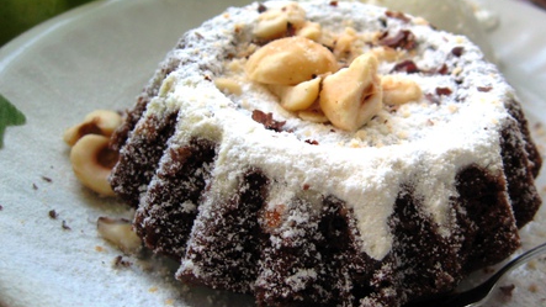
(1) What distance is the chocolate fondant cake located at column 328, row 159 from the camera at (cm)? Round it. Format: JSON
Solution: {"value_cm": 21}
